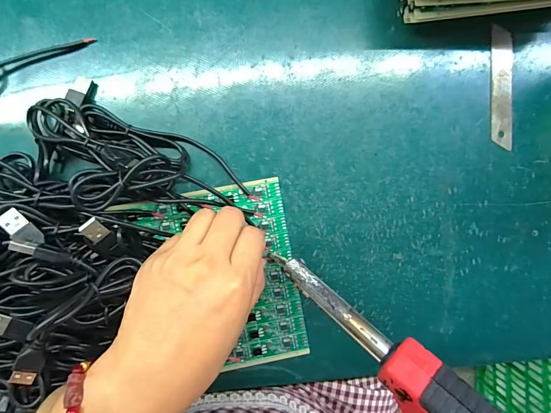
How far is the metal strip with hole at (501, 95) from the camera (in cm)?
27.8
